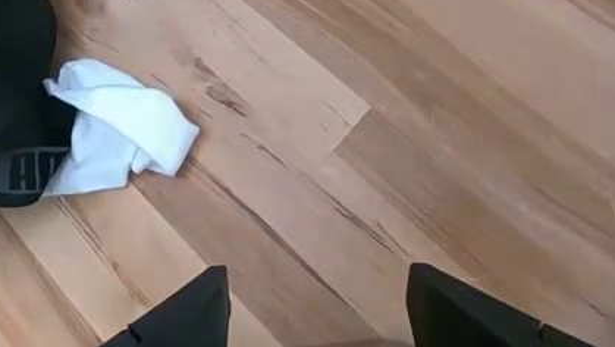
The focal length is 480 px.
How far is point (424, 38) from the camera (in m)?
0.258
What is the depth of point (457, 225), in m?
0.248
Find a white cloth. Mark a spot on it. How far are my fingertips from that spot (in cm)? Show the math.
Where the fingertips would meet: at (327, 282), depth ~ 10.9 cm
White cloth: at (135, 134), depth ~ 28.5 cm
Forward = object depth - fingertip depth = 28.5 - 10.9 = 17.6 cm
Right of the fingertips ~ -9.8 cm
Down from the fingertips ~ -5.8 cm
Distance = sqrt(forward**2 + right**2 + down**2) = sqrt(17.6**2 + (-9.8)**2 + (-5.8)**2) = 21.0 cm
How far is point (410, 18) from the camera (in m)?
0.261
